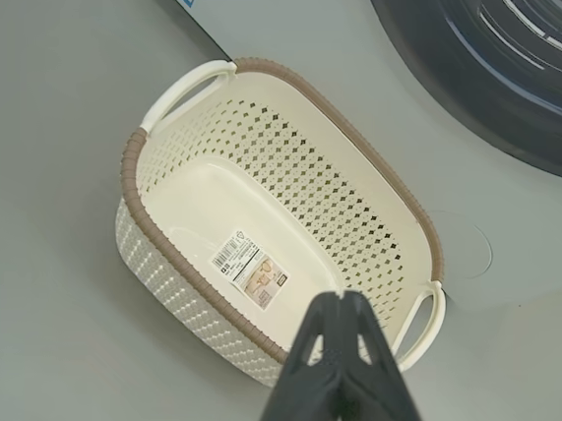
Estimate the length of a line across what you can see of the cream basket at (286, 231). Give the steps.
Physical size ≈ 24.2 cm
Endpoints: (190, 327), (371, 147)
Size in the image = √((371 − 190)² + (327 − 147)²) = 255 px
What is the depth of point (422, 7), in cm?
38.3
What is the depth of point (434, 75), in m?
0.407
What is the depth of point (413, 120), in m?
0.499
